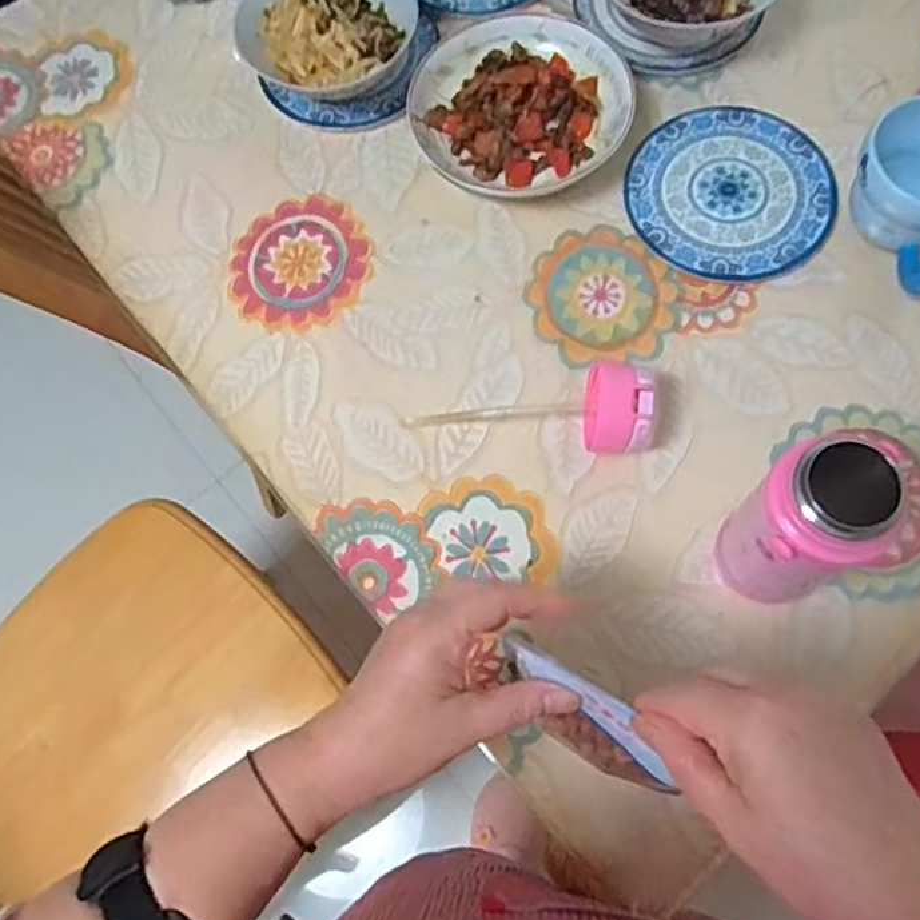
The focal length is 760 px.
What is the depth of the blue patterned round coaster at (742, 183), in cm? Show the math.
Edge pixels: (621, 193), (837, 193)
Actual size ~ 17.5 cm
Size in pixels = 837 - 621 = 216 px
Distance from the camera = focal length * actual size / size in pixels = 760 * 17.5 / 216 = 61.6 cm
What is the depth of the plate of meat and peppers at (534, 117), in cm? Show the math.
Edge pixels: (405, 105), (635, 105)
Actual size ~ 19.2 cm
Size in pixels = 635 - 405 = 230 px
Distance from the camera = focal length * actual size / size in pixels = 760 * 19.2 / 230 = 63.4 cm
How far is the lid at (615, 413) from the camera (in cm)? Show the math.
Edge pixels: (618, 361), (618, 454)
Actual size ~ 6.5 cm
Size in pixels = 454 - 361 = 93 px
Distance from the camera = focal length * actual size / size in pixels = 760 * 6.5 / 93 = 53.1 cm
